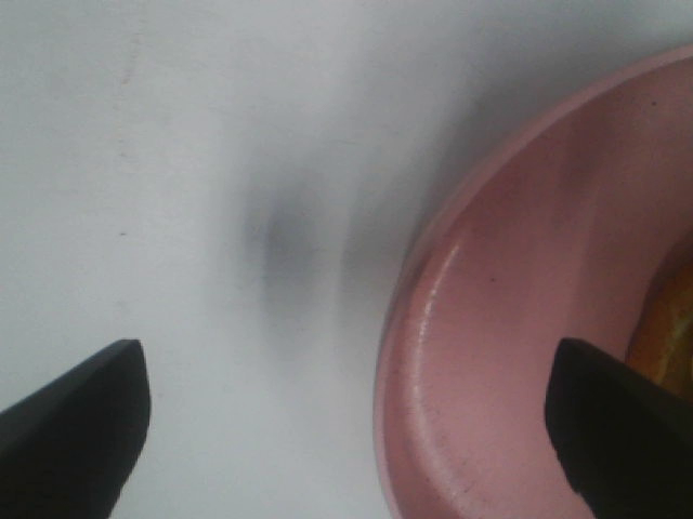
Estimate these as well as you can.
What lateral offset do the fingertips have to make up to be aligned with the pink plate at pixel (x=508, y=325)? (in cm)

Right by 5.6 cm.

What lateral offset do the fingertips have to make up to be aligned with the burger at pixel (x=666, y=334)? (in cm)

Right by 10.6 cm.

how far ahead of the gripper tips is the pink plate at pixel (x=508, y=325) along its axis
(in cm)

Approx. 5.9 cm.

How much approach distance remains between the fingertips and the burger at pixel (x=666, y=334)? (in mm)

Approx. 53 mm.

